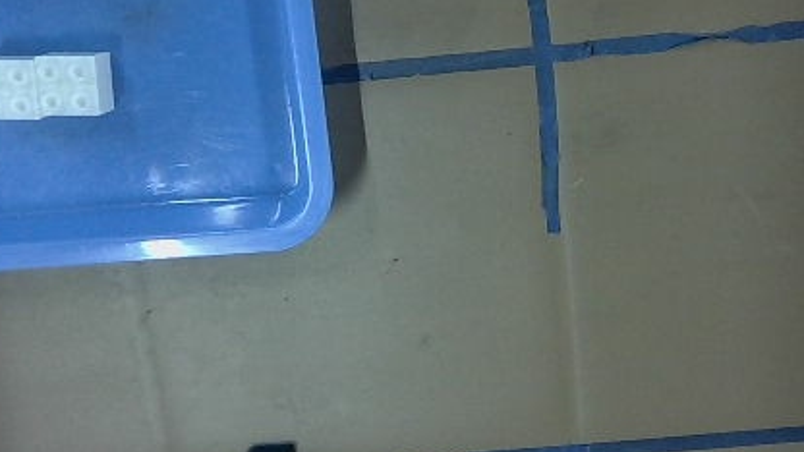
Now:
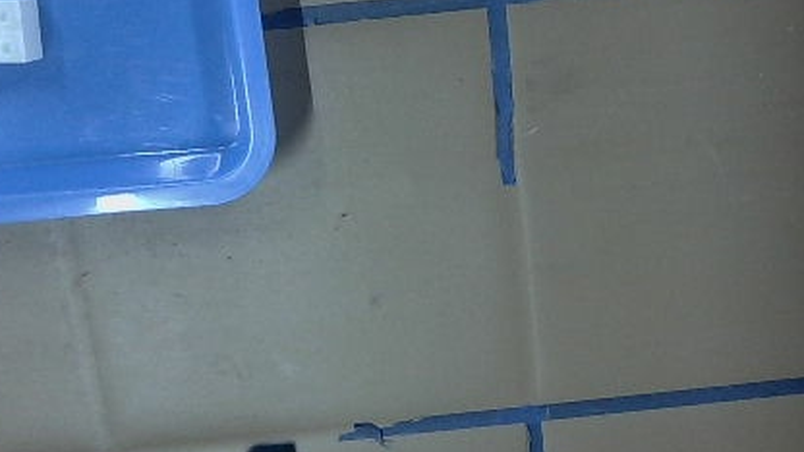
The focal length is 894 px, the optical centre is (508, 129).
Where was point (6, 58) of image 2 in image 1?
[82, 111]
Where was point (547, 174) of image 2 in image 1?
[591, 224]
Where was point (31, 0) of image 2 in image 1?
[105, 56]
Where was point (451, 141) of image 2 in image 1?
[499, 192]
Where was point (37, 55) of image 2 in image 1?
[110, 107]
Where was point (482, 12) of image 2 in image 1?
[530, 69]
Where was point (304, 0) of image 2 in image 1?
[360, 57]
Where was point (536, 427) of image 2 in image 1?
out of view
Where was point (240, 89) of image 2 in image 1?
[300, 142]
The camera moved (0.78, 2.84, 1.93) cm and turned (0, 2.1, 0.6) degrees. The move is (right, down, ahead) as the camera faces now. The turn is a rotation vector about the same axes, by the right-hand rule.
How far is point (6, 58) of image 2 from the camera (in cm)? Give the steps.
Match in image 1: (82, 111)
Lens distortion: small
With the camera's turn undone = (82, 111) rotated by (0, -2.1, -0.6) degrees = (41, 115)
Shift in y = 115 - 58 = 57 px
Pixels from centre = 115 - 129 = -14 px
Depth = (focal length * move down - pixels from centre * move ahead) / shift = (894 * 2.84 - (-14) * 1.93) / 57 = (2538.96 - (-27.02)) / 57 = 2565.98 / 57 = 45.0 cm
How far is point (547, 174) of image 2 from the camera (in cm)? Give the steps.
Match in image 1: (591, 224)
Lens distortion: small
With the camera's turn undone = (591, 224) rotated by (0, -2.1, -0.6) degrees = (559, 223)
Shift in y = 223 - 174 = 49 px
Pixels from centre = 223 - 129 = 94 px
Depth = (focal length * move down - pixels from centre * move ahead) / shift = (894 * 2.84 - 94 * 1.93) / 49 = (2538.96 - 181.42) / 49 = 2357.54 / 49 = 48.1 cm
